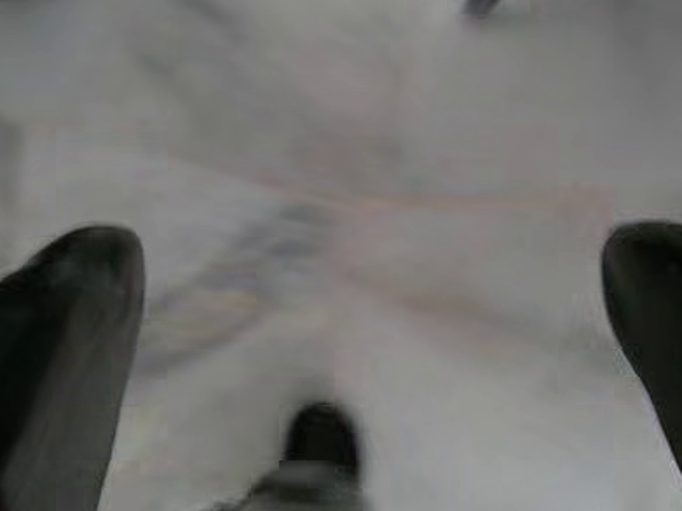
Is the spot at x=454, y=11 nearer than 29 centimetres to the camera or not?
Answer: no
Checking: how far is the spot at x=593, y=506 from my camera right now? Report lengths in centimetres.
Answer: about 63.3 centimetres
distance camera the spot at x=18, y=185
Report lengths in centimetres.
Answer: about 73.9 centimetres
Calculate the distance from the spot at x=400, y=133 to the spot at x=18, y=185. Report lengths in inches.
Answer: about 16.3 inches
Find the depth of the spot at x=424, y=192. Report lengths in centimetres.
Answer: about 65.1 centimetres
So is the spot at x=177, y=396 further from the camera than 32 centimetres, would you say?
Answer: yes
